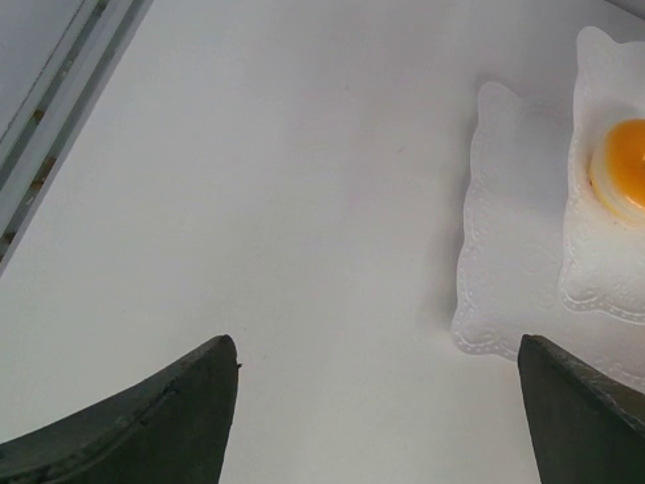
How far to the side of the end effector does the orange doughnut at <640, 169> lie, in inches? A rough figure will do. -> Approximately 6 inches right.
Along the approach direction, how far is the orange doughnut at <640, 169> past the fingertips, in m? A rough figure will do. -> Approx. 0.19 metres.
